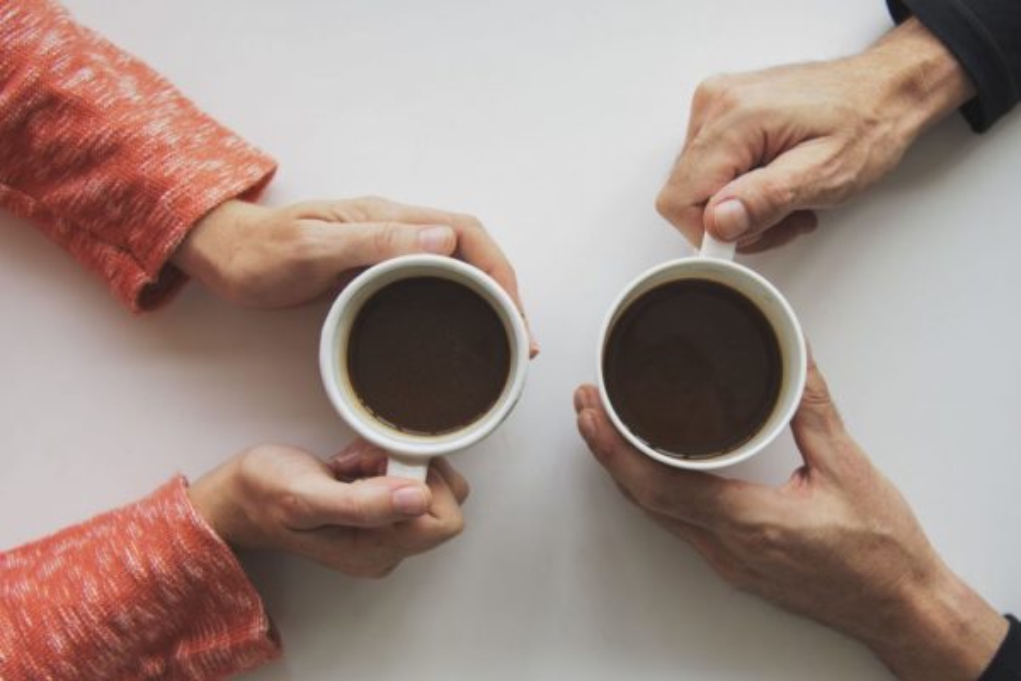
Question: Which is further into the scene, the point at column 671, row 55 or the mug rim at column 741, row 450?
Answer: The point at column 671, row 55.

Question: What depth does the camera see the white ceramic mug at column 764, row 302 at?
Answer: 473 mm from the camera.

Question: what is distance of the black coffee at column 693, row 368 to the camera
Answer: Looks like 495 mm.

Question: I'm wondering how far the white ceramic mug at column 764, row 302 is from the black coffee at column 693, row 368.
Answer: Somewhere around 43 mm.

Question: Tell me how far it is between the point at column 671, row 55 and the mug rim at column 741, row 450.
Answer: Close to 199 mm.

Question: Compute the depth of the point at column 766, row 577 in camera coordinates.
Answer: The camera is 520 mm from the point at column 766, row 577.

